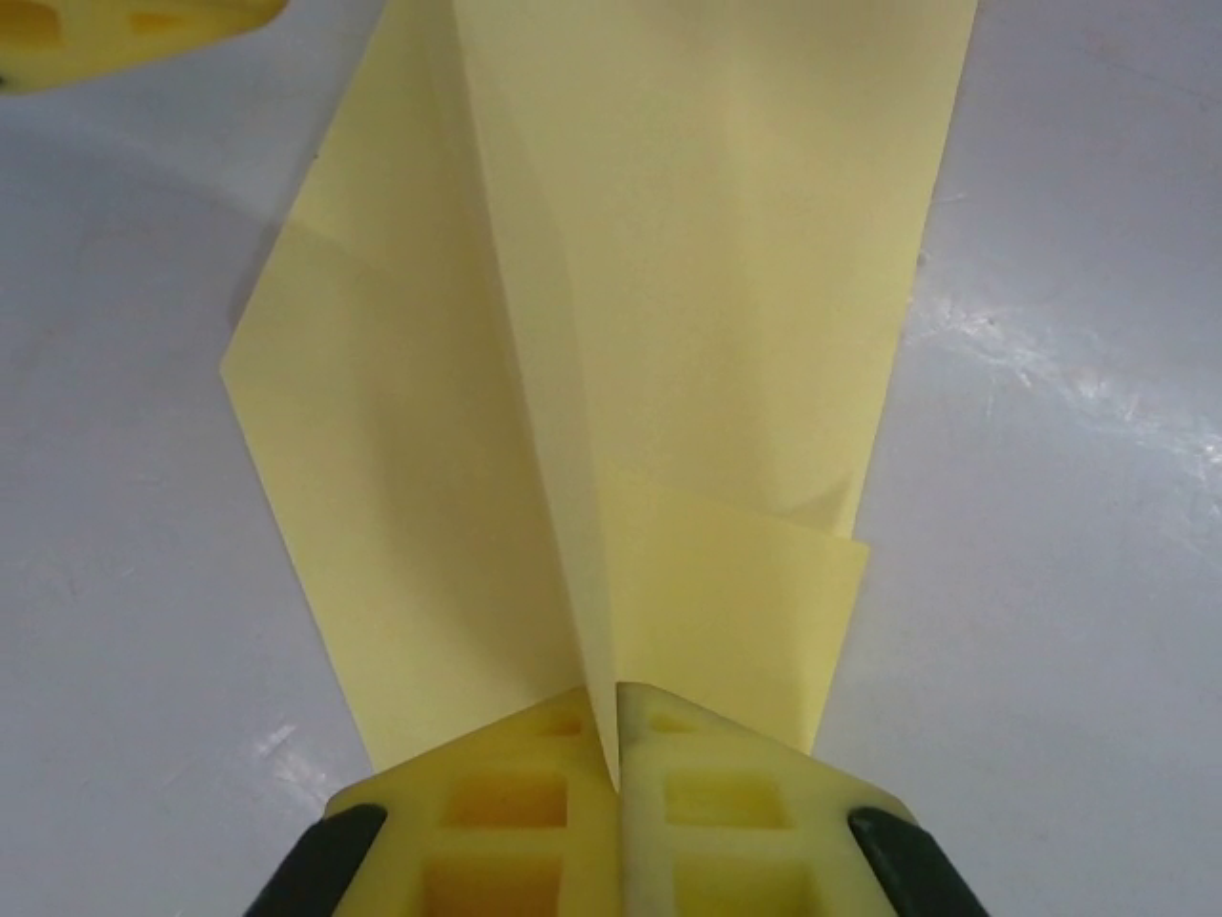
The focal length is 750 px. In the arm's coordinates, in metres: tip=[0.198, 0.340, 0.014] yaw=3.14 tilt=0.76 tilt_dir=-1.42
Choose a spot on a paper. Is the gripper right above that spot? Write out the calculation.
Paper: at (558, 362)
Spot straight below the gripper: (621, 724)
Gap right in the image ≈ -0.009 m
Gap up in the image ≈ 0.051 m
Image right, in the arm's axes = (cos(yaw), sin(yaw)) = (cos(3.14), sin(3.14)) = (-1.000, 0.002)
Image up, in the arm's axes = (-sin(yaw), cos(yaw)) = (-0.002, -1.000)
Move = gap right × image right + gap up × image up = -0.009 × (-1.000, 0.002) + 0.051 × (-0.002, -1.000) = (0.009, -0.051) m
Target = tip + move = (0.198, 0.340) + (0.009, -0.051) = (0.207, 0.289) m
Distance to move = √(0.009² + (-0.051)²) = 0.052 m
Lined up (within 0.02 m)? 0.052 ≥ 0.02, so no
